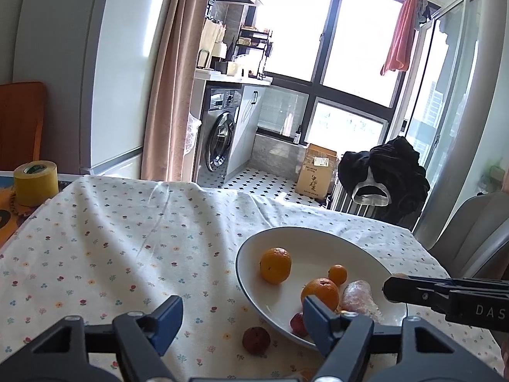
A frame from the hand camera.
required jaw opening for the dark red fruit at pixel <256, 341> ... 2.7 cm.
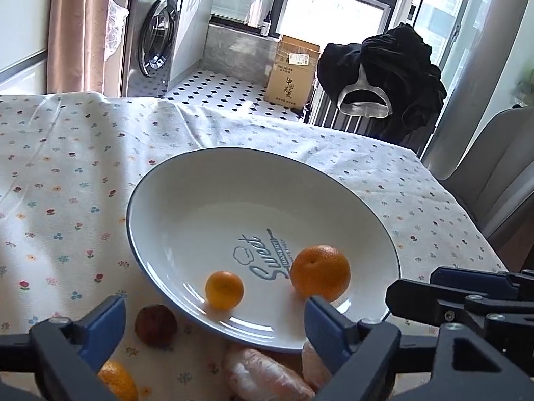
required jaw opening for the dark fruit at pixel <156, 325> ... 2.6 cm.
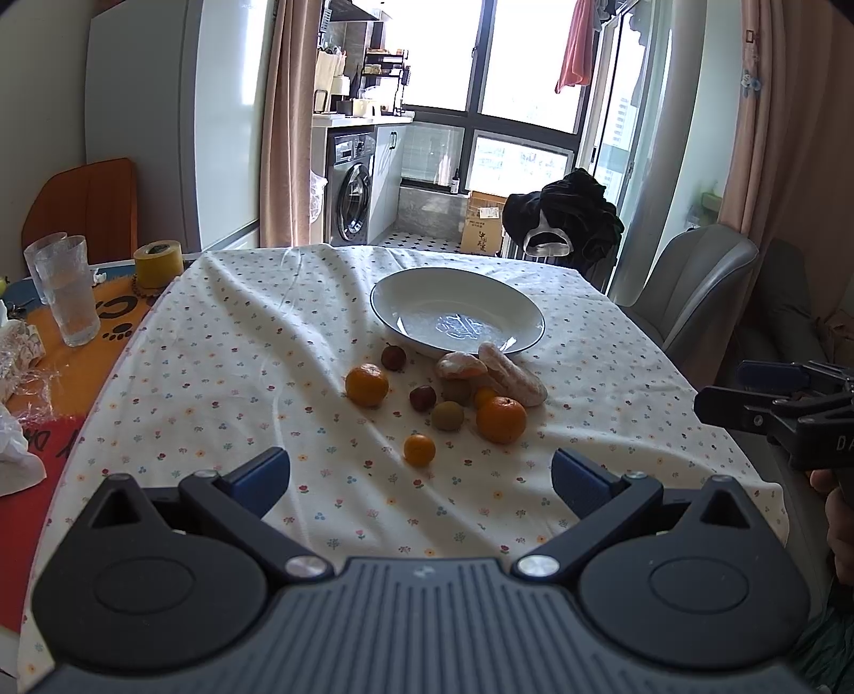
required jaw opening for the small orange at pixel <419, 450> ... 2.6 cm.
